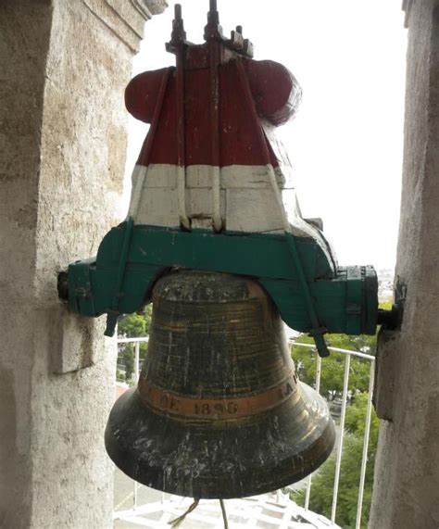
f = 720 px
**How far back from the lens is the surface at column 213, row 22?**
Its depth is about 264.7 cm.

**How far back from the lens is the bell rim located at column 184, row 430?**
Its depth is about 259.6 cm.

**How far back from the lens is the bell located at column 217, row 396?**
Its depth is about 261.3 cm.

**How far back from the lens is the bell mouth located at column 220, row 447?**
Its depth is about 253.2 cm.

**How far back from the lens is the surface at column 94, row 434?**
Its depth is about 356.6 cm.

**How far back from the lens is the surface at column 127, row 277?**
Its depth is about 293.7 cm.

